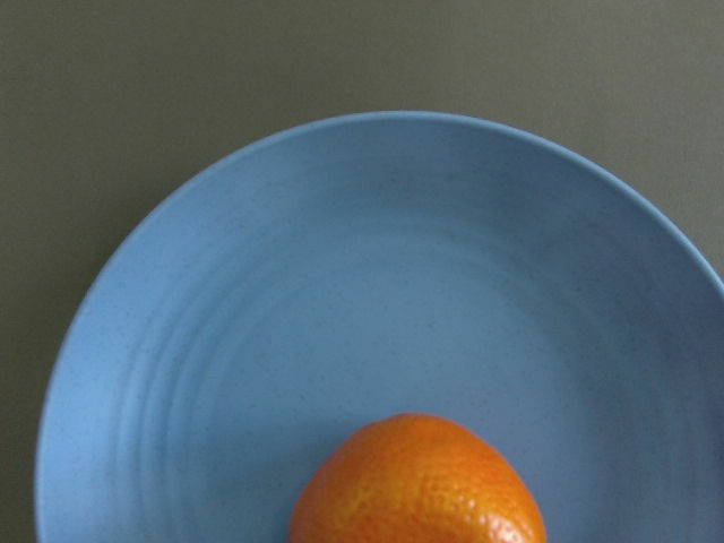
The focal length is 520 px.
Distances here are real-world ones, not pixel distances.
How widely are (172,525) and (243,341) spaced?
68mm

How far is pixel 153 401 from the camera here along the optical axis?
0.609 feet

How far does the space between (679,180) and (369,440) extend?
0.14 m

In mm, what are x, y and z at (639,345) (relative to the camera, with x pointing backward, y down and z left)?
(-170, 25, -90)

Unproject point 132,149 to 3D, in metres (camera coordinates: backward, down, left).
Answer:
(-0.207, -0.047, 0.091)

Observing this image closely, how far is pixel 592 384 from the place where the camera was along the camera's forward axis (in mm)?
176

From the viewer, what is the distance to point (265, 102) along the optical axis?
0.20m

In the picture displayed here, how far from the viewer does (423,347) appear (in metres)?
0.18

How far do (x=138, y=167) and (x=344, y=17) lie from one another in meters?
0.10

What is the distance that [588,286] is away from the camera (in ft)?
0.57

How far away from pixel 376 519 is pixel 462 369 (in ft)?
0.20

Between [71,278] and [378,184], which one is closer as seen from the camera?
[378,184]

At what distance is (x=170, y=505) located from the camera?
184mm

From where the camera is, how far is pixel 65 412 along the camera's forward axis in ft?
0.56

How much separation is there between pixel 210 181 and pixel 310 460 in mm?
102

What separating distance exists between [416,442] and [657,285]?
0.295ft

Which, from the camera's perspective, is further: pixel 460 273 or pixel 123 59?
pixel 123 59

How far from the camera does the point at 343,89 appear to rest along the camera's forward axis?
201 mm

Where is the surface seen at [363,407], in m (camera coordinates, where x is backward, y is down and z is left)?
(-0.184, 0.049, 0.000)

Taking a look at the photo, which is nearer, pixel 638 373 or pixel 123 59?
pixel 638 373

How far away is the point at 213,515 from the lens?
18.6 centimetres
